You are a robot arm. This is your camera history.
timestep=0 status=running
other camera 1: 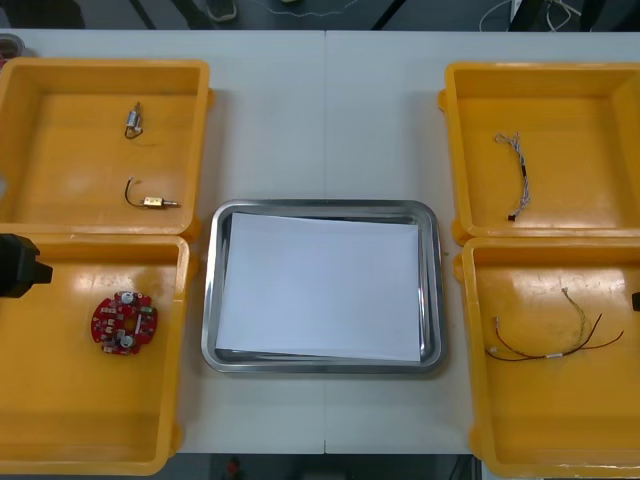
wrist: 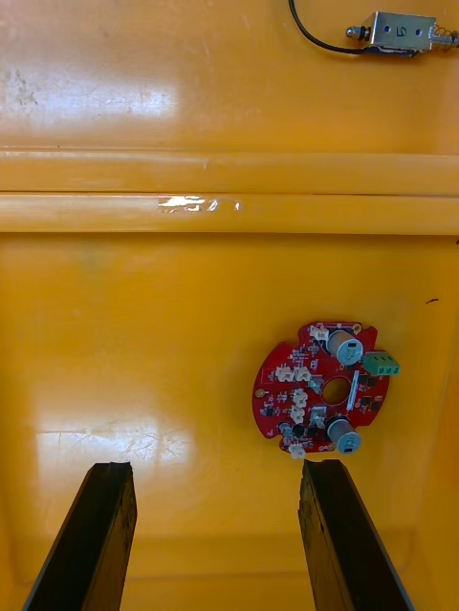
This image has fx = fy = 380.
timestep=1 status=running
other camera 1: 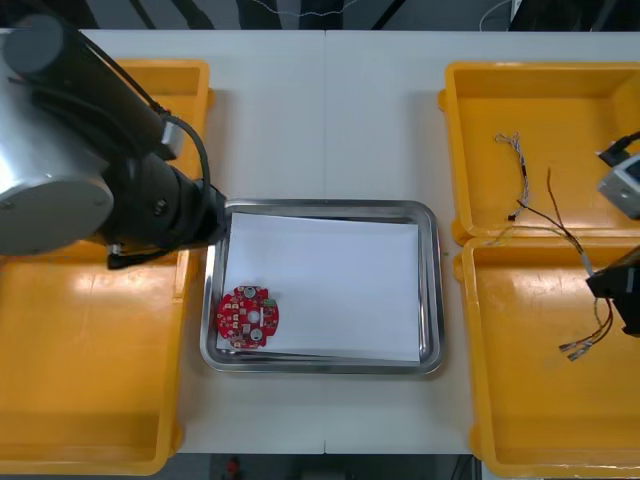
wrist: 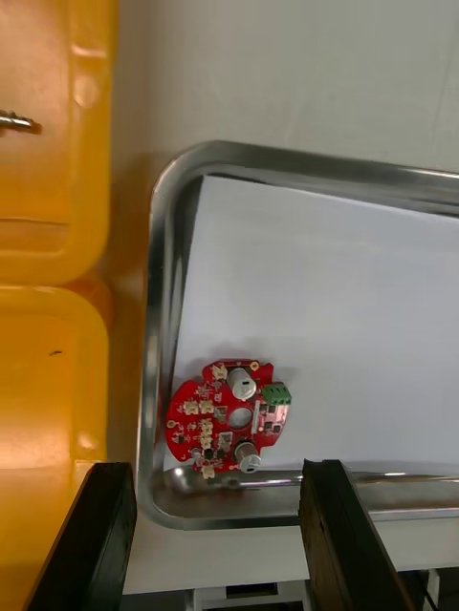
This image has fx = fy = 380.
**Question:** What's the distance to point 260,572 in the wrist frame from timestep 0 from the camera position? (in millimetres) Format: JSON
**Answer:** {"result_mm": 288}

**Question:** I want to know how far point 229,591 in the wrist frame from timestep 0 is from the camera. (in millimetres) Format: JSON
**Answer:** {"result_mm": 281}

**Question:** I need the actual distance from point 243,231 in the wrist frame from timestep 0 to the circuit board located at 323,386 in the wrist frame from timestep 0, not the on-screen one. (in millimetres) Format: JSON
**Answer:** {"result_mm": 125}

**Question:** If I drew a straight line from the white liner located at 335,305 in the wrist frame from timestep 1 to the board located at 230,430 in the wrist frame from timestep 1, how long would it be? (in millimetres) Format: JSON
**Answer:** {"result_mm": 116}

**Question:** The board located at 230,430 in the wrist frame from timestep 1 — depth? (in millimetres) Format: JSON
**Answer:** {"result_mm": 271}

